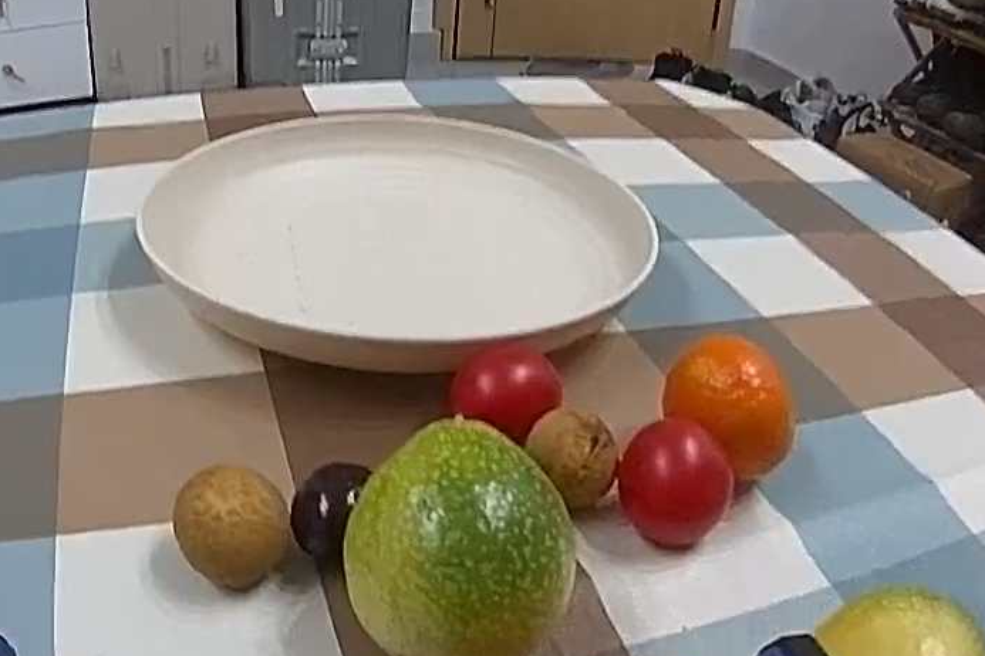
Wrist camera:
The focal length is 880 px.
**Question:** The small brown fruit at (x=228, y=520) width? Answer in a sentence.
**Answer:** The small brown fruit at (x=228, y=520) is approximately 3.3cm in width.

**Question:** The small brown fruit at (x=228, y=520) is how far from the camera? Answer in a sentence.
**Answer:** The small brown fruit at (x=228, y=520) lies at roughly 22.5cm from the camera.

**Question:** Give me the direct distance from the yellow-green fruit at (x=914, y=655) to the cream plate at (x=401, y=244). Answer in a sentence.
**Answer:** The distance from the yellow-green fruit at (x=914, y=655) to the cream plate at (x=401, y=244) is 29.4cm.

